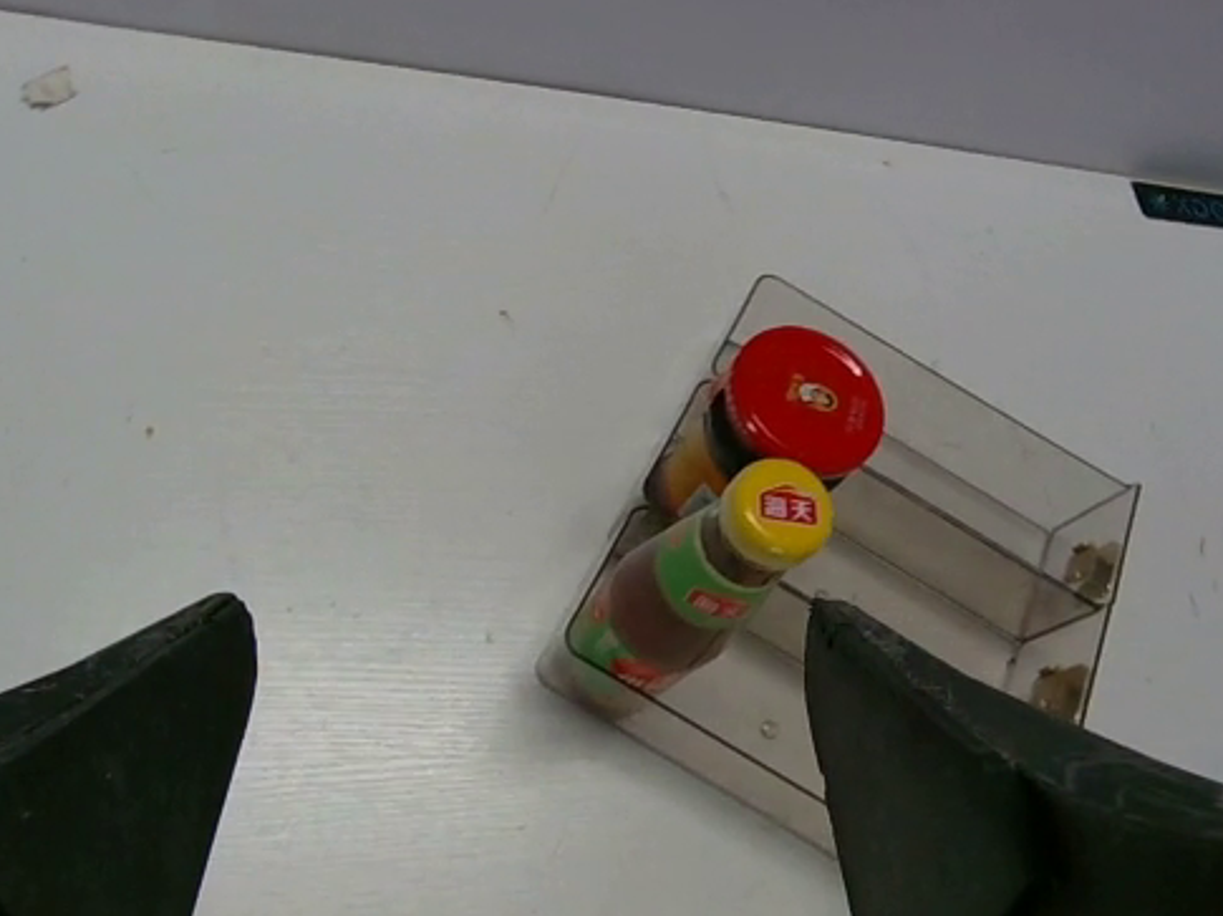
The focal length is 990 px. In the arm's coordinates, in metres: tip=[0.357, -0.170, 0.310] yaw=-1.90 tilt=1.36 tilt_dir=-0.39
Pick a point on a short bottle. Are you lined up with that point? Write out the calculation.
Short bottle: at (661, 616)
Where the gripper would land, going straight down: (345, 860)
Offset right in the picture ≈ 0.092 m
Offset up in the picture ≈ 0.073 m
Picture right, in the arm's axes = (cos(yaw), sin(yaw)) = (cos(-1.90), sin(-1.90)) = (-0.323, -0.946)
Picture up, in the arm's axes = (-sin(yaw), cos(yaw)) = (0.946, -0.323)
Move = offset right * picture right + offset up * picture up = 0.092 * (-0.323, -0.946) + 0.073 * (0.946, -0.323) = (0.039, -0.111) m
New position = tip + move = (0.357, -0.170) + (0.039, -0.111) = (0.396, -0.281) m
Length of the move = sqrt(0.039^2 + (-0.111)^2) = 0.118 m
Lined up (within 0.02 m)? 0.118 >= 0.02, so no
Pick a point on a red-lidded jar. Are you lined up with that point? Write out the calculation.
Red-lidded jar: at (795, 397)
Where the gripper would land, going straight down: (345, 860)
Offset right in the picture ≈ 0.142 m
Offset up in the picture ≈ 0.159 m
Picture right, in the arm's axes = (cos(yaw), sin(yaw)) = (cos(-1.90), sin(-1.90)) = (-0.323, -0.946)
Picture up, in the arm's axes = (-sin(yaw), cos(yaw)) = (0.946, -0.323)
Move = offset right * picture right + offset up * picture up = 0.142 * (-0.323, -0.946) + 0.159 * (0.946, -0.323) = (0.105, -0.186) m
New position = tip + move = (0.357, -0.170) + (0.105, -0.186) = (0.462, -0.356) m
Length of the move = sqrt(0.105^2 + (-0.186)^2) = 0.214 m
Lined up (within 0.02 m)? 0.214 >= 0.02, so no
